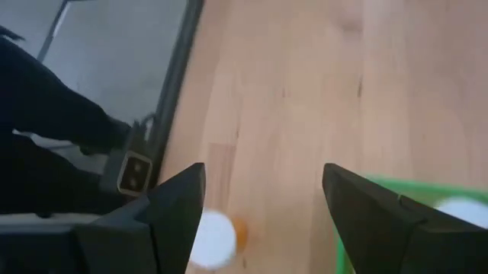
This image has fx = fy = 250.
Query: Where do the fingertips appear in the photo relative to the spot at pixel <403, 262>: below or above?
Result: Above.
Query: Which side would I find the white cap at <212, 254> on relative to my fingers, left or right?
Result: Left.
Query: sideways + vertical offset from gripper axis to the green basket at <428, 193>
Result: Right by 16.5 cm, down by 7.7 cm.
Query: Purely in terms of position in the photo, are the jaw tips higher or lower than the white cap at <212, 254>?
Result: Higher.
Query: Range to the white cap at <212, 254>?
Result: About 20.0 cm.
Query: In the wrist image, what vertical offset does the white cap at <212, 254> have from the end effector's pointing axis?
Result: Down by 10.4 cm.
